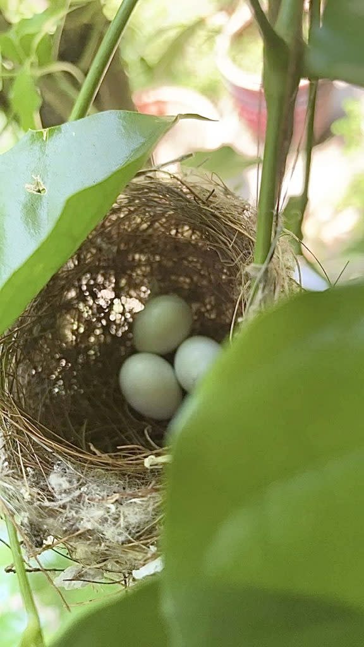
From the viewpoint of this photo, the plant stem at pixel (x=268, y=183) is 10.2 in away.
